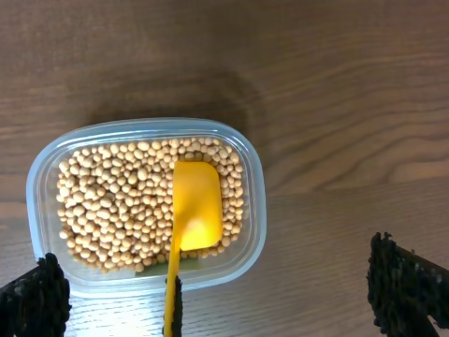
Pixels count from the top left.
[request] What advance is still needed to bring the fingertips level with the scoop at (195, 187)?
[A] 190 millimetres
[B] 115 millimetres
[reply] B
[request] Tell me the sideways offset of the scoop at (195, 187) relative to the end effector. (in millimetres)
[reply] 8 millimetres left
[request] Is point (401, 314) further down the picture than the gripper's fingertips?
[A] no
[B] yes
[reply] B
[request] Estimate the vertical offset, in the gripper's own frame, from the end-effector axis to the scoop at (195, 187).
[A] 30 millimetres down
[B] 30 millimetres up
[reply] A
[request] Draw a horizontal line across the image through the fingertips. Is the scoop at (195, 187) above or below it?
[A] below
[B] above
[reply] B
